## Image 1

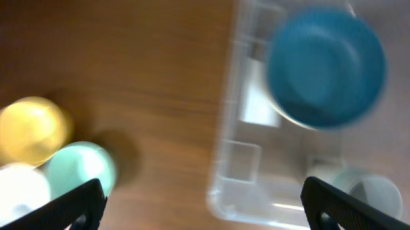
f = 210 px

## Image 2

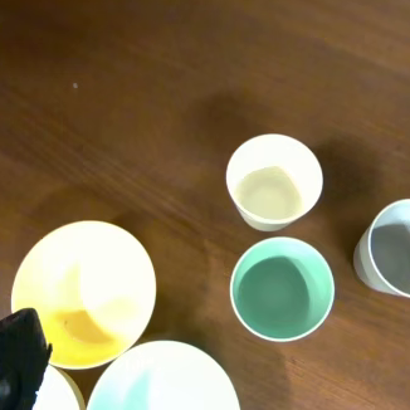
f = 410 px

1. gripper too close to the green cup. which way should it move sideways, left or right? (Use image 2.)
left
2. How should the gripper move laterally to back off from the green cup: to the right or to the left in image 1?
right
